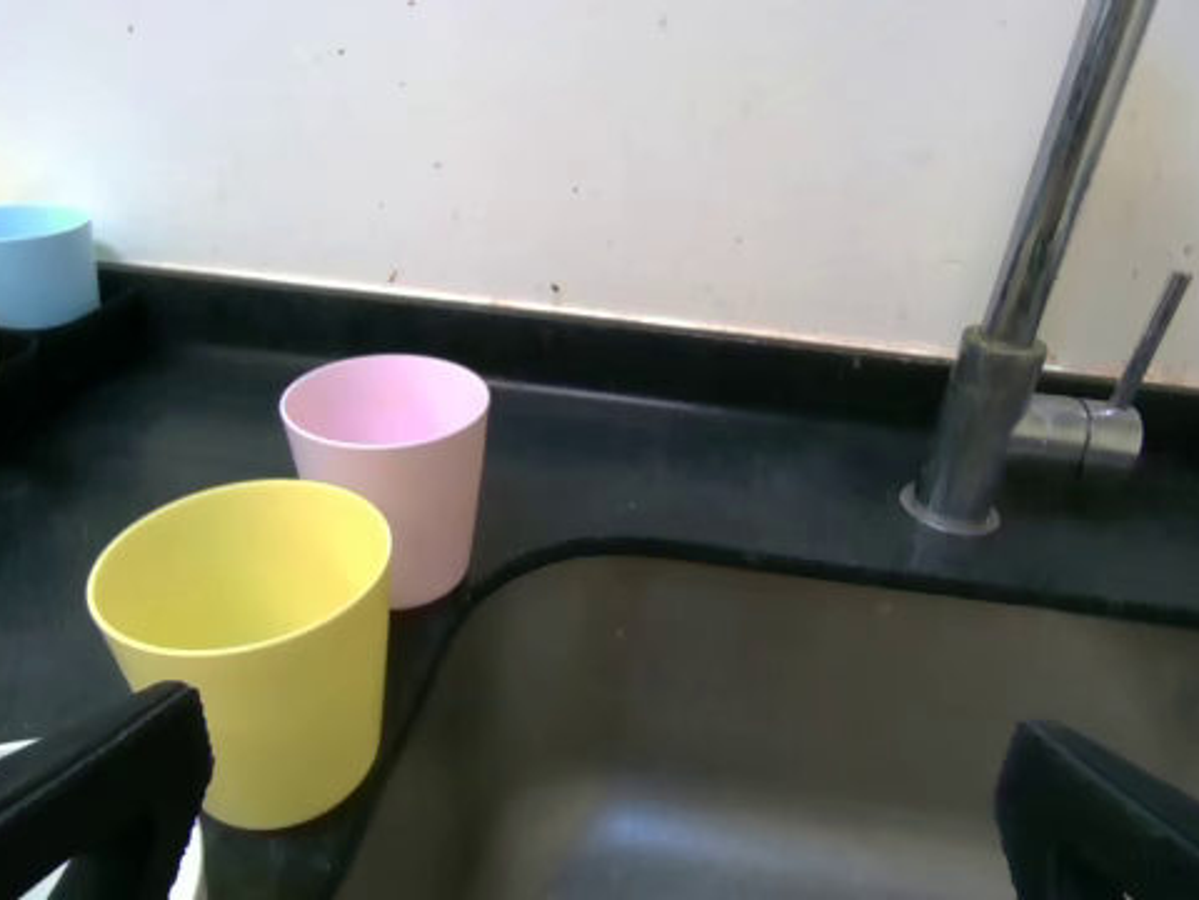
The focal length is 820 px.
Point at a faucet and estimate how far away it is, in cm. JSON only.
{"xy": [1002, 421], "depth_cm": 37.0}
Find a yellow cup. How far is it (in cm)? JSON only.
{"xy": [238, 591], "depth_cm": 25.7}
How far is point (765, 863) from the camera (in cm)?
27.2
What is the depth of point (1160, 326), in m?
0.362
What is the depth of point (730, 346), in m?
0.469
